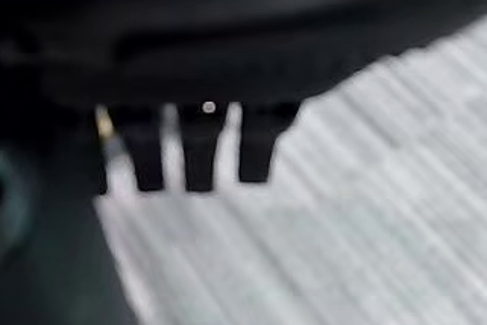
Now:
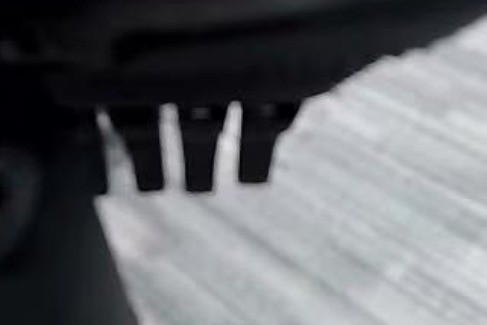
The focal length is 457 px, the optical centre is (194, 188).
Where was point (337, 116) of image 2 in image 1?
[385, 165]
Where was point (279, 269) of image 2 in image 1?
[283, 293]
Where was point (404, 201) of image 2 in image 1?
[422, 267]
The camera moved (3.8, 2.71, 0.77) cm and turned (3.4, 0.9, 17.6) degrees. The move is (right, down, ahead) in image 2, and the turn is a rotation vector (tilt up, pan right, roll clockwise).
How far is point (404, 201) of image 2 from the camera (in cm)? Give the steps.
Match in image 1: (422, 267)
Lens distortion: small
Without the rotation = (422, 267) rotated by (-3.4, -0.9, -17.6) degrees = (432, 222)
Parallax in x = 432 - 404 = 28 px
Pixels from centre = 432 - 194 = 238 px
Depth = (focal length * move right - pixels from centre * move ahead) / parallax = (457 * 3.8 - 238 * 0.77) / 28 = (1736.6 - 183.26) / 28 = 1553.34 / 28 = 55.5 cm
